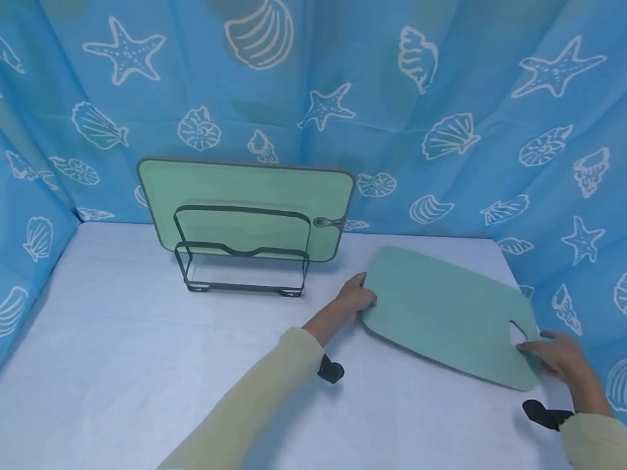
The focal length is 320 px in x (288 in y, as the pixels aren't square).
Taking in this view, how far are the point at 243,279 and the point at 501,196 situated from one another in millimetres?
571

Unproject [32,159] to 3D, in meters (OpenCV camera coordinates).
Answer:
(-0.550, -0.164, 0.578)

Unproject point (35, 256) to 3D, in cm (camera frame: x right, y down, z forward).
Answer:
(-51.7, 4.5, 55.1)

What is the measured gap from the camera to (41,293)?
584mm

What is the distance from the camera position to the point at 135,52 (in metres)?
0.421

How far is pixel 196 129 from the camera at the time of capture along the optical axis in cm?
53.7

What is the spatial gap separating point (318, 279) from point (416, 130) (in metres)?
0.361

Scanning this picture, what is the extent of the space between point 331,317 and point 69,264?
1.833ft

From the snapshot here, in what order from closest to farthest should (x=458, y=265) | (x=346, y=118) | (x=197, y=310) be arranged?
(x=346, y=118), (x=197, y=310), (x=458, y=265)

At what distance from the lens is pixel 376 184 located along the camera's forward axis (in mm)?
668

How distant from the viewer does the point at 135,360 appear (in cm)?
54.1

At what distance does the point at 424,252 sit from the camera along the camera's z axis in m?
0.744

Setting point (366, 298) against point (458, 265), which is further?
point (458, 265)

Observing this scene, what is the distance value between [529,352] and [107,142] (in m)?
0.869

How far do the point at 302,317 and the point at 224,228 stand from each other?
24.8 cm

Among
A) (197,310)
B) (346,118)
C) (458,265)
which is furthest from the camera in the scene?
(458,265)

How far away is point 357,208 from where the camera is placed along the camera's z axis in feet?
2.412

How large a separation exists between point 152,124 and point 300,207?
0.292 meters

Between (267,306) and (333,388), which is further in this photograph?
(267,306)

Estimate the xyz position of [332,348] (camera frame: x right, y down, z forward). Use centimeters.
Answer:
(3.4, 23.8, 61.8)

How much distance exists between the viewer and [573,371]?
51.9cm

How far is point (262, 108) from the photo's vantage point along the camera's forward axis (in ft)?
1.678

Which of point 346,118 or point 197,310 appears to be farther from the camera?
point 197,310
